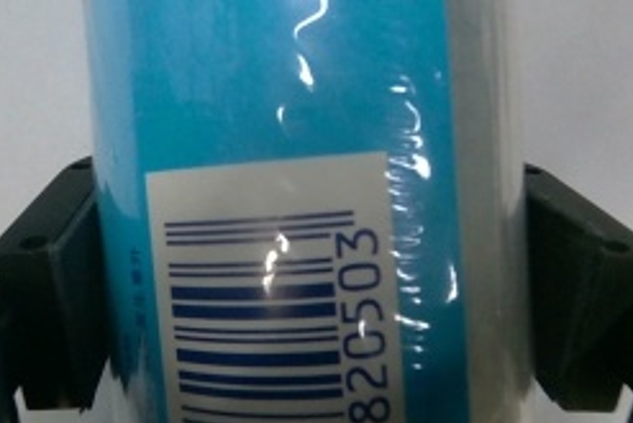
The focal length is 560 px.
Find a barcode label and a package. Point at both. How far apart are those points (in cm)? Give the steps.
Barcode label: at (272, 229), depth ≈ 6.0 cm
Package: at (306, 165), depth ≈ 5.9 cm
Gap across the image ≈ 0.8 cm
Depth gap = 6.0 - 5.9 = 0.1 cm
Straight-line distance = sqrt(gap across the image^2 + depth gap^2) = sqrt(0.8^2 + 0.1^2) = 0.8 cm
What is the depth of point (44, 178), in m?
0.108
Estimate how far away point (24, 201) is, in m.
0.108
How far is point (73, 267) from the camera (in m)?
0.076
